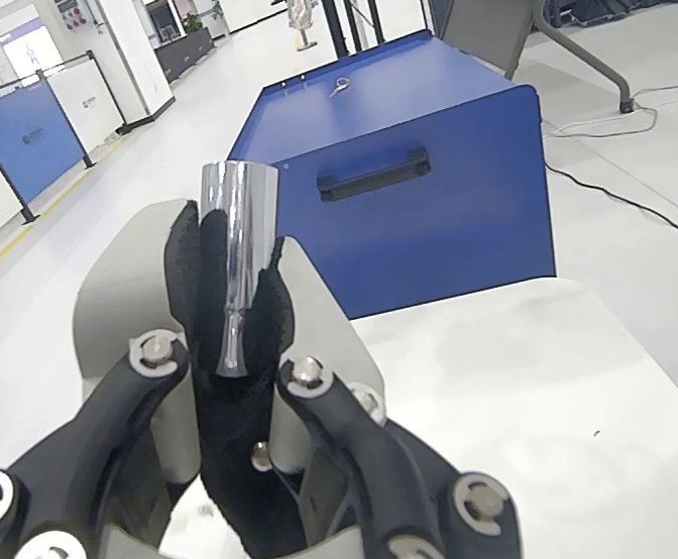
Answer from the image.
Query: Checking: how far is the surface at (x=187, y=357) from my camera right now?
Result: 88 mm
Query: What's the spatial distance between the surface at (x=187, y=357) and the surface at (x=288, y=275)?
Result: 35 mm
Query: Between the surface at (x=7, y=550) and the surface at (x=113, y=203), what's closest to the camera?
Result: the surface at (x=7, y=550)
Query: The surface at (x=139, y=168) from the surface at (x=202, y=116), distance?
Result: 1401 mm
